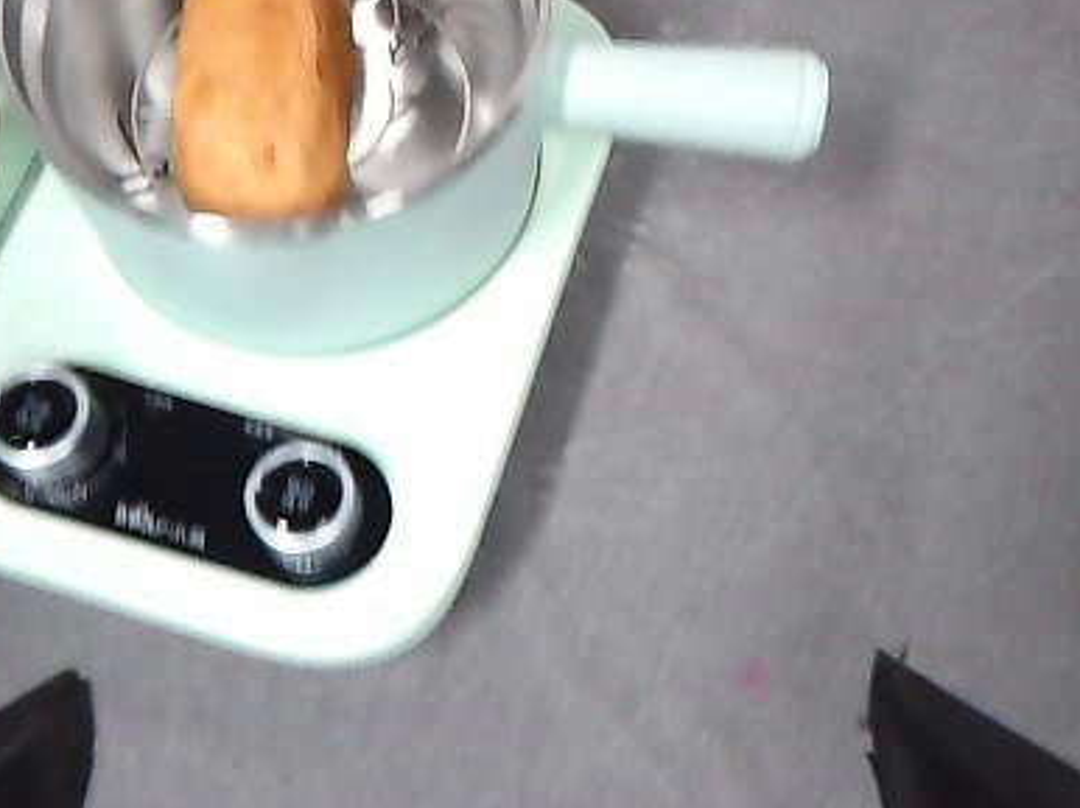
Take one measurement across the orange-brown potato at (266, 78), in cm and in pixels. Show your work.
Actual span ~ 4.8 cm
Edges: (177, 72), (350, 85)
Span in pixels = sqrt((350 - 177)**2 + (85 - 72)**2) = 173 px
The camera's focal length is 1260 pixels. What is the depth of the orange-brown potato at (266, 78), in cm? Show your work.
Depth = focal length * actual span / span in pixels = 1260 * 4.8 / 173 = 35.0 cm
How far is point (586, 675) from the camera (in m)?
0.423
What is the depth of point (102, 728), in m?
0.418
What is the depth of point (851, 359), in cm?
46.4
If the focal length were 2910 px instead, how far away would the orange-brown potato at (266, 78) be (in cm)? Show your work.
Depth = focal length * actual span / span in pixels = 2910 * 4.8 / 173 = 80.7 cm
